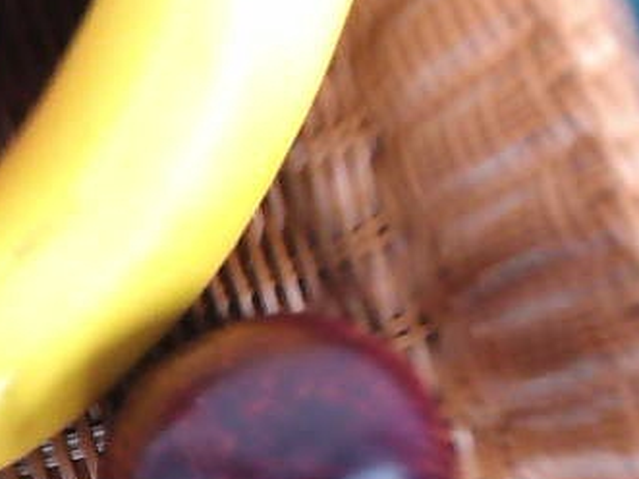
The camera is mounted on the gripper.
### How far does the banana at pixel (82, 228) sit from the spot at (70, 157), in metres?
around 0.013m

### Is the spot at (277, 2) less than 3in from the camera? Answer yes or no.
no

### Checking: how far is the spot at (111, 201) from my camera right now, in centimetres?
around 14.5cm

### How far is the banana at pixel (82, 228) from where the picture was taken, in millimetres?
around 145mm

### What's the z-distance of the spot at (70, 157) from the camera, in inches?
around 5.8in

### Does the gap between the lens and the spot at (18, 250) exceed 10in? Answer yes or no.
no

